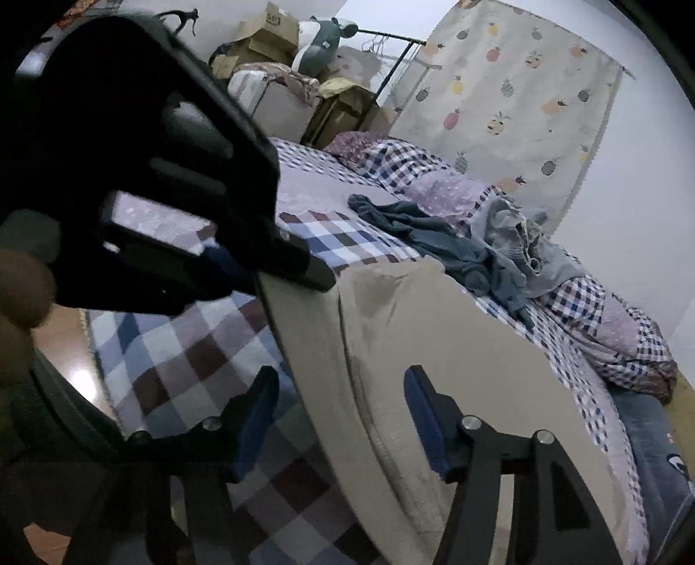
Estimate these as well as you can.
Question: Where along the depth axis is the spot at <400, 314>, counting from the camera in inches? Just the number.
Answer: 8.9

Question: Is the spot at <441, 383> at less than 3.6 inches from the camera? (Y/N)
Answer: N.

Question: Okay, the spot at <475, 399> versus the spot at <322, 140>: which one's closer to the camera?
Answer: spot at <475, 399>

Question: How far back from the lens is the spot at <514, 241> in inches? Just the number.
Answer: 25.2

